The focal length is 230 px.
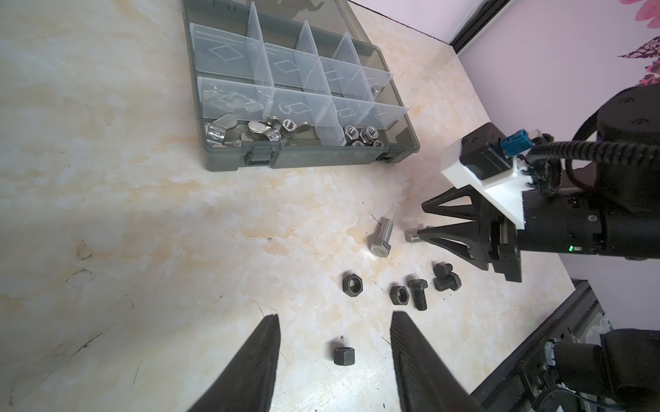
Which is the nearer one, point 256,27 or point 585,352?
point 256,27

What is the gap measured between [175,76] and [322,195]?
0.698 feet

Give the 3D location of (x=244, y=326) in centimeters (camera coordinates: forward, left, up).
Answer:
(20.9, 8.0, -11.1)

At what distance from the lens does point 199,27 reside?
0.23 metres

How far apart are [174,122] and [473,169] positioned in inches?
11.65

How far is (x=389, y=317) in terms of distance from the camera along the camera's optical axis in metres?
0.28

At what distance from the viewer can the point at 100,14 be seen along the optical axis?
248mm

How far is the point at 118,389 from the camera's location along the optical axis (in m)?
0.16

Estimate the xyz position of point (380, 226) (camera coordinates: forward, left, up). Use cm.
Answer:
(31.9, -6.7, -3.8)

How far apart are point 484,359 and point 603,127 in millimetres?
312

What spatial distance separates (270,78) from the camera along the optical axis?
251 mm

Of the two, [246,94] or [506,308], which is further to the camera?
[506,308]

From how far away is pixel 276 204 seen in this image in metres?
0.27

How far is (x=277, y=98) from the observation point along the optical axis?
0.26 m

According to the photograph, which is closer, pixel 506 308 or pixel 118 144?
pixel 118 144

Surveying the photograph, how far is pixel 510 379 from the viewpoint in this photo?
1.091 ft

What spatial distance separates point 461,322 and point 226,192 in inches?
14.05

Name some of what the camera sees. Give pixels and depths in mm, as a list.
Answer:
- black nut (344, 351): 222 mm
